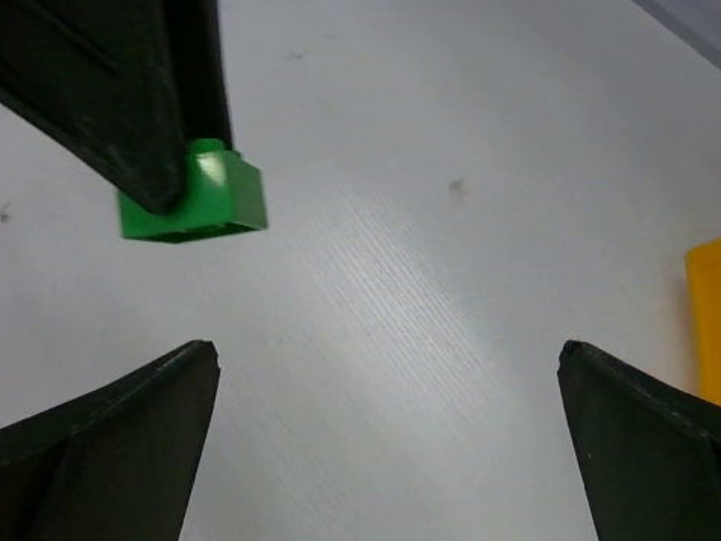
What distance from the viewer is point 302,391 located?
15.85 inches

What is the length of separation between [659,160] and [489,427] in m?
0.254

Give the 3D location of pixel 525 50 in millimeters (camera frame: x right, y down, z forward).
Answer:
(145, -192, 515)

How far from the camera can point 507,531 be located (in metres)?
0.358

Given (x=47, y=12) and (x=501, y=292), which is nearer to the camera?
(x=47, y=12)

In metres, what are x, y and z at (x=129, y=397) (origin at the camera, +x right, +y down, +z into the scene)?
(-0.041, 0.022, 0.107)

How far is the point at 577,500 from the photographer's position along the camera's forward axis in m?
0.362

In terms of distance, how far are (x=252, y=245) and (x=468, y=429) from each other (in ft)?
0.670

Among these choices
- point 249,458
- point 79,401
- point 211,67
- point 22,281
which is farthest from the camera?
point 22,281

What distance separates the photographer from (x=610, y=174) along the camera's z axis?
1.502 ft

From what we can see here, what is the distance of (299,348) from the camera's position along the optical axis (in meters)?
0.415

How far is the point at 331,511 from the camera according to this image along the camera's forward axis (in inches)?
14.55

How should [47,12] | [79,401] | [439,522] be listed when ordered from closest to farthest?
[79,401]
[47,12]
[439,522]

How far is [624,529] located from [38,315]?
0.435 metres

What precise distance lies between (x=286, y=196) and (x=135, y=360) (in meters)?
0.162

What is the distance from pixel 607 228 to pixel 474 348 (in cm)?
14.0

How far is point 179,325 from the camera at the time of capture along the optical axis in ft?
1.405

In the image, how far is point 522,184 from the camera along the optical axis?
45.8 centimetres

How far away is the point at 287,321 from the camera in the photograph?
42.4 centimetres

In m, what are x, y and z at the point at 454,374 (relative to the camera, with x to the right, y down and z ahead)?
(0.064, 0.070, 0.400)

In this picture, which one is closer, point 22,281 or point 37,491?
point 37,491

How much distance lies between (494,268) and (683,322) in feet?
0.444

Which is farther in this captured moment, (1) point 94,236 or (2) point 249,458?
(1) point 94,236
